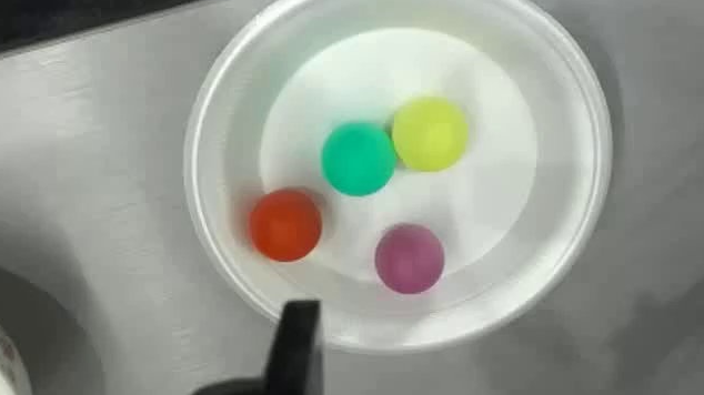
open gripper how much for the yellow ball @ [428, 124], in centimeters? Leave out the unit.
3.9

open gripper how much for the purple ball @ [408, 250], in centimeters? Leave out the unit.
3.9

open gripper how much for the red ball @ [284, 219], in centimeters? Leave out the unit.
3.9

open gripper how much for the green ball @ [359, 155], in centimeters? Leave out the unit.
3.9

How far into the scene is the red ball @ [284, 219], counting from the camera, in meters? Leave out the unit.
0.434

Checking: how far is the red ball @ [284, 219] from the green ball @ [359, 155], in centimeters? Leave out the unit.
5.3

